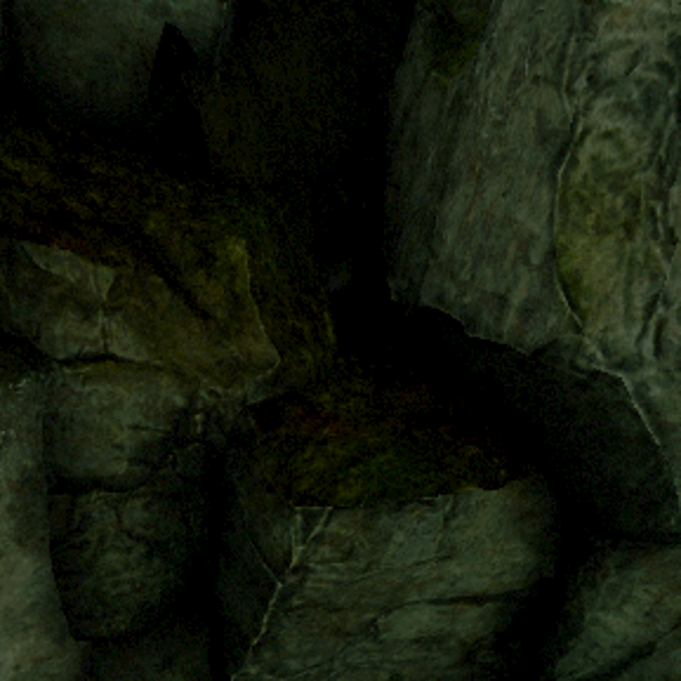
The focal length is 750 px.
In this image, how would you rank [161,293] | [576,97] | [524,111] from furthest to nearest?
[161,293]
[524,111]
[576,97]

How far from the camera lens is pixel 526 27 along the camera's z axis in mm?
3140

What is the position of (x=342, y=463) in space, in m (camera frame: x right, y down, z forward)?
(0.02, 0.58, 3.40)

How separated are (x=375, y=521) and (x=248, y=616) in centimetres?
101

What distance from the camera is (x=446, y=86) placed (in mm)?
4271

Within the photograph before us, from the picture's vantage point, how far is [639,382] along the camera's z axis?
280cm

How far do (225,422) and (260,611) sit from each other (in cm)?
97

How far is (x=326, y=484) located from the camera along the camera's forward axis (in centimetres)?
331

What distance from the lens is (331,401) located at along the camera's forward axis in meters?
3.90

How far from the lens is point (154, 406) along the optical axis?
379cm

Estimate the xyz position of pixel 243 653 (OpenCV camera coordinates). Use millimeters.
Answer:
(-517, 1708, 3912)

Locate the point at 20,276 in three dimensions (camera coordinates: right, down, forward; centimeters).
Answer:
(-134, -22, 349)

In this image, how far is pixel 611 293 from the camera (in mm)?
2800

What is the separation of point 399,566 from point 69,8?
2.97 m

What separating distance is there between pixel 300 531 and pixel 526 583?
1.60 metres

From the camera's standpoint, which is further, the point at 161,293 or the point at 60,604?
the point at 60,604

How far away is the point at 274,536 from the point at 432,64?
277 cm

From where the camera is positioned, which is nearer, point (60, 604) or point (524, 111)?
point (524, 111)

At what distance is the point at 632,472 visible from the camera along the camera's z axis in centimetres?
305

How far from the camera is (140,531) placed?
161 inches

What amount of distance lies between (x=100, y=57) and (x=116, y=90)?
154 mm

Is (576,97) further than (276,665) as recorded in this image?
No

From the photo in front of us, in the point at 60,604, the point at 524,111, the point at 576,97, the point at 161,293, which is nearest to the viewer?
the point at 576,97
